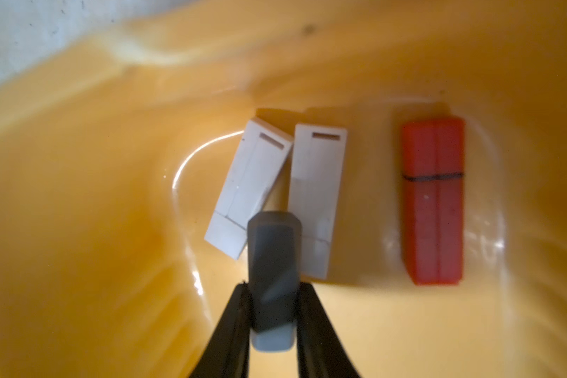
the white flash drive located at (x=264, y=147)_width: 1.8 centimetres.
the white flash drive located at (x=264, y=147) real-world length: 5.5 centimetres.
the white flash drive located at (x=264, y=147) z-depth: 8.9 centimetres.
the red usb flash drive located at (x=433, y=139) real-world length: 5.4 centimetres.
